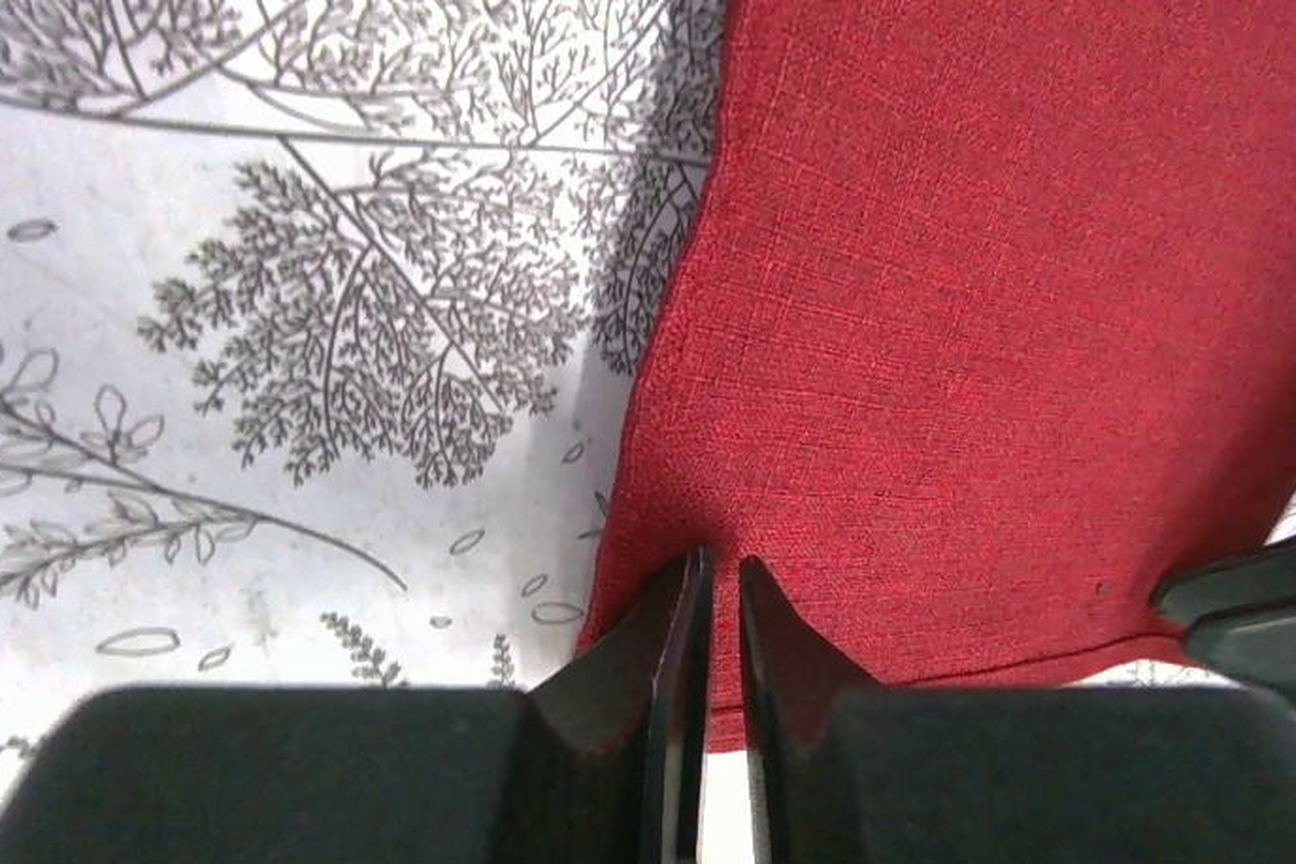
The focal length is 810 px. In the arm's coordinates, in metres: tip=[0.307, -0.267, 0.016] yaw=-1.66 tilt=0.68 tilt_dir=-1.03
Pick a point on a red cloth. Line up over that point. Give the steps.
Red cloth: pixel (1074, 216)
Going straight down, the gripper lands at: (709, 555)
Error right in the picture ≈ 0.086 m
Error up in the picture ≈ 0.054 m
Picture right, in the arm's axes = (cos(yaw), sin(yaw)) = (cos(-1.66), sin(-1.66)) = (-0.089, -0.996)
Picture up, in the arm's axes = (-sin(yaw), cos(yaw)) = (0.996, -0.089)
Move = error right · picture right + error up · picture up = 0.086 · (-0.089, -0.996) + 0.054 · (0.996, -0.089) = (0.046, -0.090) m
Target = tip + move = (0.307, -0.267) + (0.046, -0.090) = (0.353, -0.357) m
Distance to move = √(0.046² + (-0.090)²) = 0.101 m
Lined up to begin with (within 0.02 m)? 0.101 ≥ 0.02, so no
